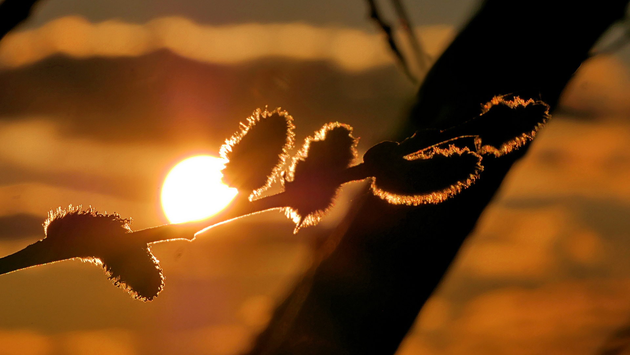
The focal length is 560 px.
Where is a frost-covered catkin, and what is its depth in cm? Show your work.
Position in the image: (319, 172)
Edge pixels: (297, 227), (341, 124)
Size in pixels = √((341 − 297)² + (227 − 124)²) = 112 px
Physical size ≈ 3.1 cm
Depth = focal length × physical size / size in pixels = 560 × 3.1 / 112 = 15.5 cm
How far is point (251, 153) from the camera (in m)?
0.17
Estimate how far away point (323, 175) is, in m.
0.15
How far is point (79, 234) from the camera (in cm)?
15.8
